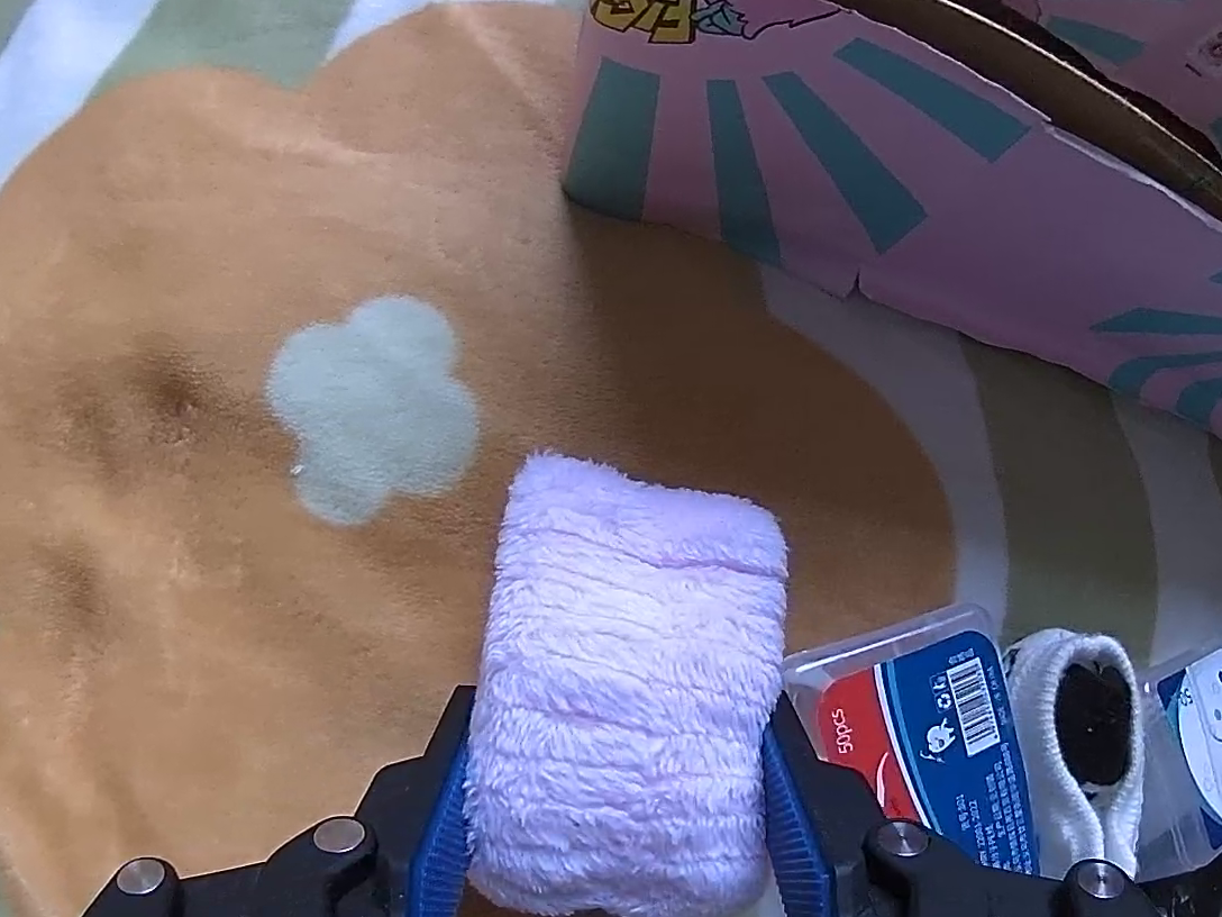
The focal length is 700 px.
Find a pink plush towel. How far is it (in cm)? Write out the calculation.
Position in the image: (637, 602)
Opposite edges: (479, 680), (773, 702)
Apparent size = sqrt((773 - 479)^2 + (702 - 680)^2) = 295 px
Actual size: about 4.2 cm
Depth = focal length * actual size / apparent size = 700 * 4.2 / 295 = 10.0 cm
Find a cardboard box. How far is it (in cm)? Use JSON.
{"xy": [824, 75], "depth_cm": 9.3}
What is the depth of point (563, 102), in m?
0.145
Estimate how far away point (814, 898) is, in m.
0.073
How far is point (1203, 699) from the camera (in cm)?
14.5
